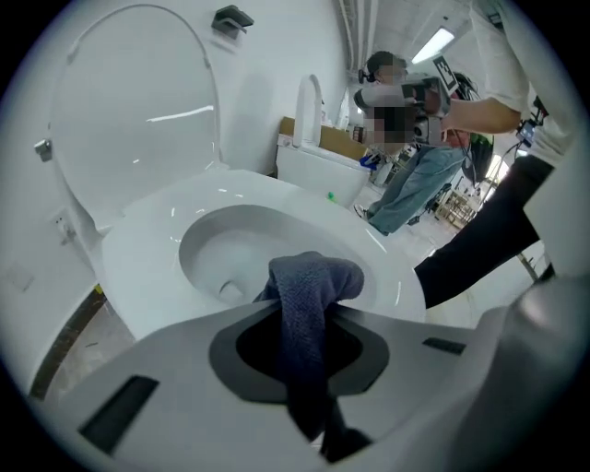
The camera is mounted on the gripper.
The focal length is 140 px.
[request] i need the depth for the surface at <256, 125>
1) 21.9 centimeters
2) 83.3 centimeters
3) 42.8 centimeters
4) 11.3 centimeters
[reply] 2)
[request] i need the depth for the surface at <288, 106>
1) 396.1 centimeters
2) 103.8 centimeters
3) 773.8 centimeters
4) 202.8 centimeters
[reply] 2)
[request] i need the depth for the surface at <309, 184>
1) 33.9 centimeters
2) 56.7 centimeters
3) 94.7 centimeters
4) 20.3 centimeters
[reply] 3)
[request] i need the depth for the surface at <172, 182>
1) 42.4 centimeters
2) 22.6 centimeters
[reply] 2)
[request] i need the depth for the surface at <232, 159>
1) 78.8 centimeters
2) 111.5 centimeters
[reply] 1)
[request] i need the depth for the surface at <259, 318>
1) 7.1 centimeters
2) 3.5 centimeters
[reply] 1)
